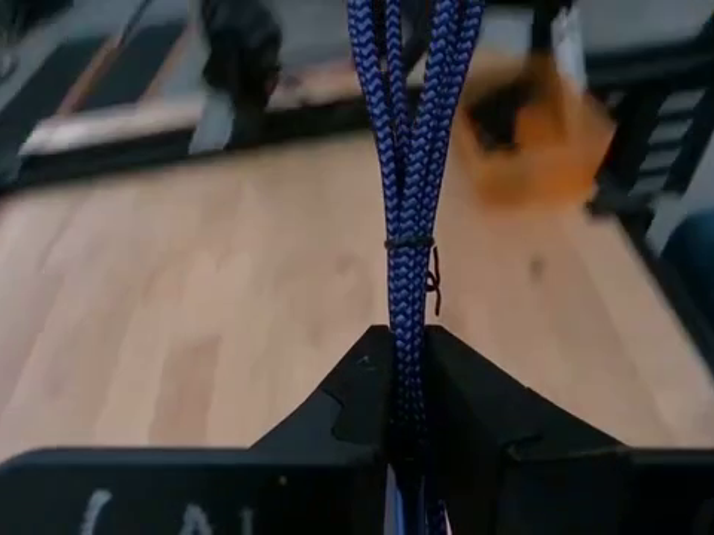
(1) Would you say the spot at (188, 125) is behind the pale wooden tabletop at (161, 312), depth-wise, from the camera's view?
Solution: yes
